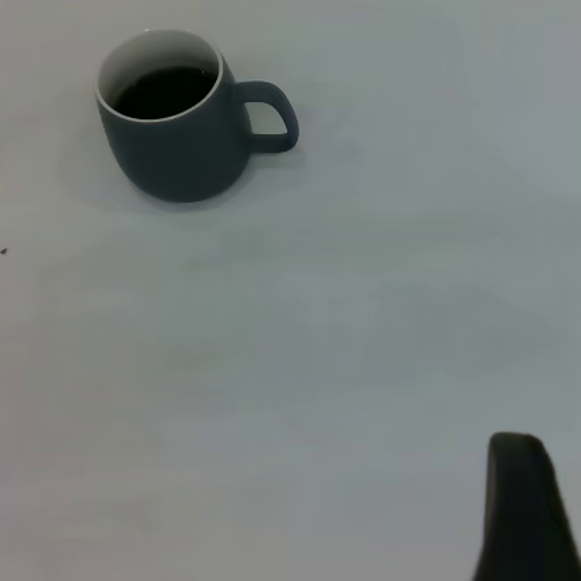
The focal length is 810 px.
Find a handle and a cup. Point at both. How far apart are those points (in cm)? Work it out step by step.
Handle: at (252, 91), depth ~ 57.0 cm
Cup: at (184, 157), depth ~ 54.4 cm
Gap in the image plane ~ 6.5 cm
Depth gap = 57.0 - 54.4 = 2.6 cm
Total distance = sqrt(gap in the image plane**2 + depth gap**2) = sqrt(6.5**2 + 2.6**2) = 7.0 cm
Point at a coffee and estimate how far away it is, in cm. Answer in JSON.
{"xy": [165, 91], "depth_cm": 58.5}
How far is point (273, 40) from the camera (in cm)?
65.8
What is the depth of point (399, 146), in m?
0.603
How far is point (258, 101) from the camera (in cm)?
57.7
